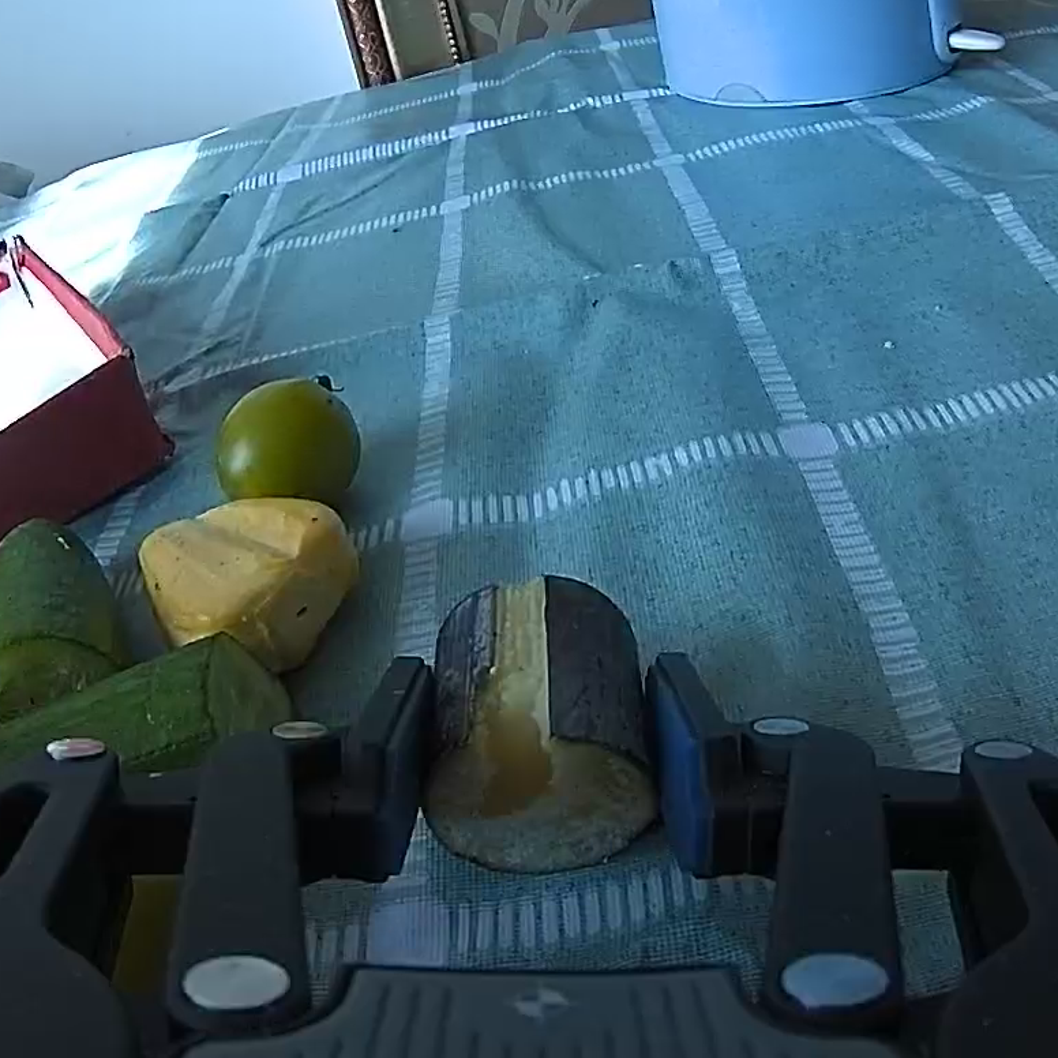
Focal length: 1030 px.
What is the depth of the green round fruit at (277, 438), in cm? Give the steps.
Real size ≈ 3.5 cm
Opposite edges: (216, 434), (362, 445)
Apparent size = √((362 − 216)² + (445 − 434)²) = 146 px
Depth = focal length × real size ÷ apparent size = 1030 × 3.5 ÷ 146 = 24.7 cm
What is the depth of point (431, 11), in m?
0.680
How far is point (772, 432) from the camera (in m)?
0.229
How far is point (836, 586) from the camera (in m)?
0.185
